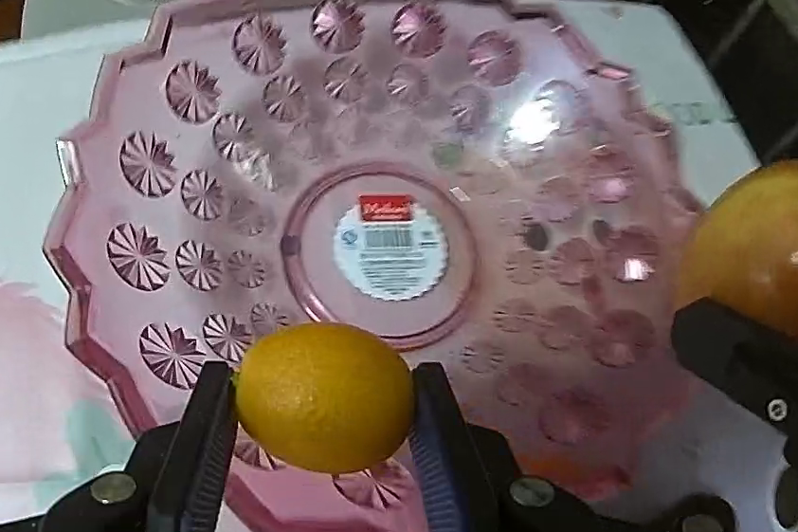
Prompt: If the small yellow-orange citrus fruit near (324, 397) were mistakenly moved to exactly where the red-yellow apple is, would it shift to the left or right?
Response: Right

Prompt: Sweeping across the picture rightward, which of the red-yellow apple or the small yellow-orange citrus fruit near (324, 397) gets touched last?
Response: The red-yellow apple

